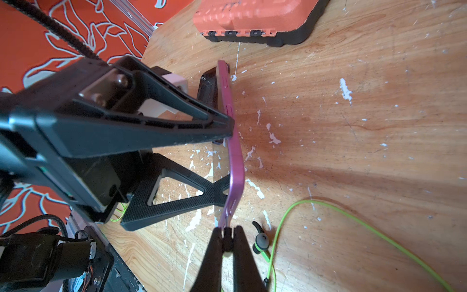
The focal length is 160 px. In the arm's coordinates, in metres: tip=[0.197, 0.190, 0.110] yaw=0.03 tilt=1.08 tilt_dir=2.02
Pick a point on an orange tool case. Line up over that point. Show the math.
Orange tool case: at (274, 22)
Going straight down, the gripper lands at: (286, 234)
Offset right in the picture ≈ 0.036 m, ignoring height (the point only appears left of the landing spot because of the viewpoint)
Offset up in the picture ≈ 0.233 m
Picture right, in the arm's axes = (cos(yaw), sin(yaw)) = (cos(0.03), sin(0.03)) = (1.000, 0.030)
Picture up, in the arm's axes = (-sin(yaw), cos(yaw)) = (-0.030, 1.000)
Move = offset right × picture right + offset up × picture up = 0.036 × (1.000, 0.030) + 0.233 × (-0.030, 1.000) = (0.029, 0.234) m
Goal = tip + move = (0.197, 0.190) + (0.029, 0.234) = (0.226, 0.424) m
Distance to move = √(0.029² + 0.234²) = 0.236 m
Lined up already (within 0.02 m)? 0.236 ≥ 0.02, so no
